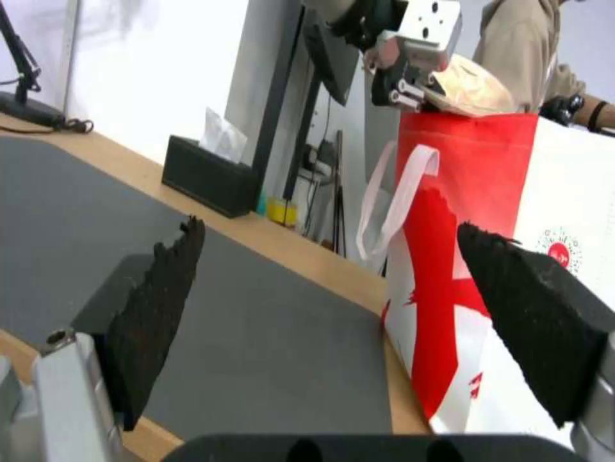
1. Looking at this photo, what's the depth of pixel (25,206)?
Approximately 431 mm.
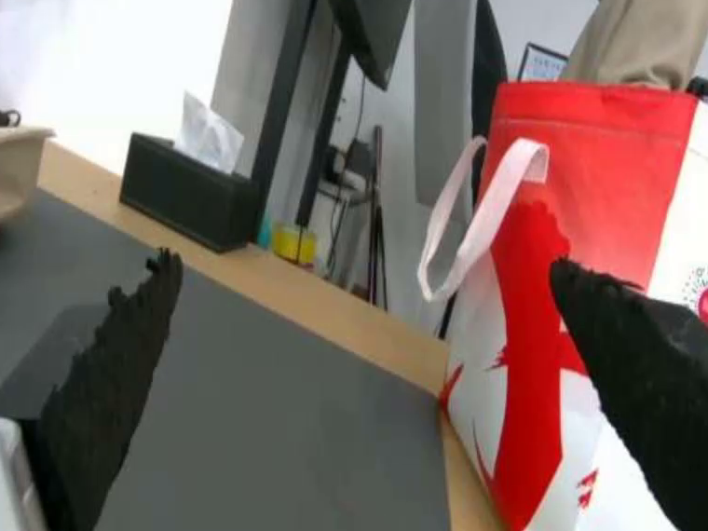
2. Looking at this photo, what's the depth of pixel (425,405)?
Approximately 567 mm.
